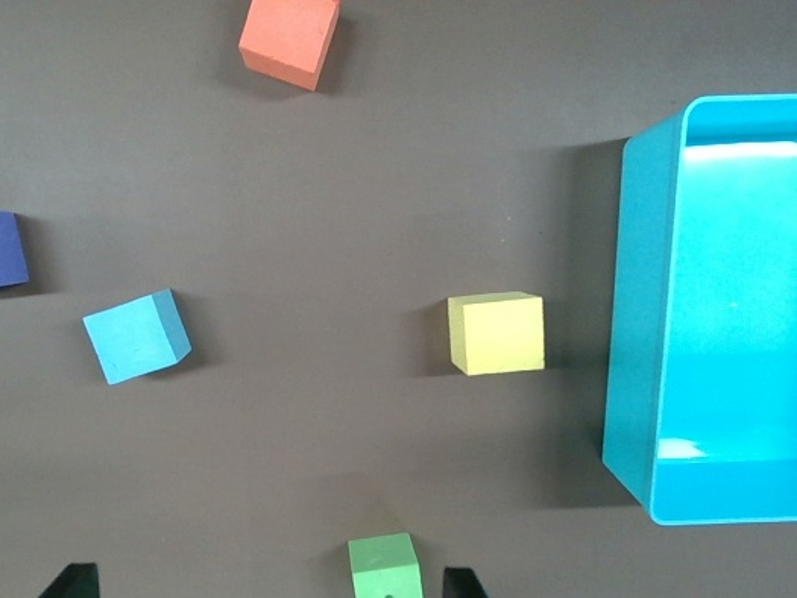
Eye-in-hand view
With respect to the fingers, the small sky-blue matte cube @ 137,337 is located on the left.
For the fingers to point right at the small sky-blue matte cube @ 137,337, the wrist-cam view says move up.
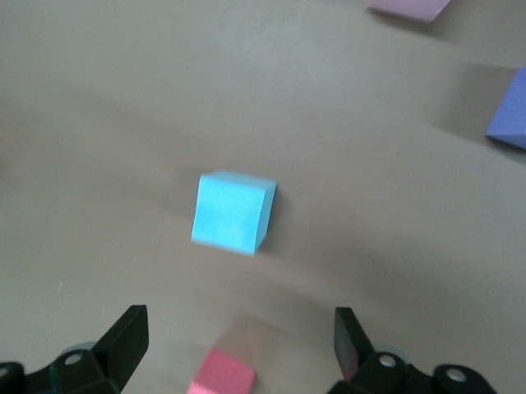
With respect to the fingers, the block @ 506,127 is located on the right.
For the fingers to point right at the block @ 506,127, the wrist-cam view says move up.
